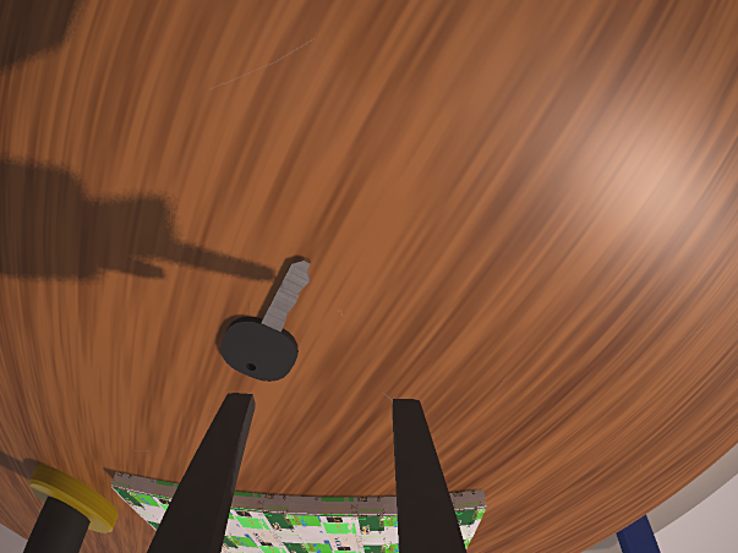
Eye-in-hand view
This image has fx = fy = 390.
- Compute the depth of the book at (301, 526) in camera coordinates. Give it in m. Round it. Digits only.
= 0.20
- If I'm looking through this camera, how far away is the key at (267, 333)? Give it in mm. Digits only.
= 133
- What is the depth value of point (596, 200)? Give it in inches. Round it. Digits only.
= 4
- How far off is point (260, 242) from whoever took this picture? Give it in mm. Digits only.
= 118
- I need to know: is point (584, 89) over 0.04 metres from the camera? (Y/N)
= Y.
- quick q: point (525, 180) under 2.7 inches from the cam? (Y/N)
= N.
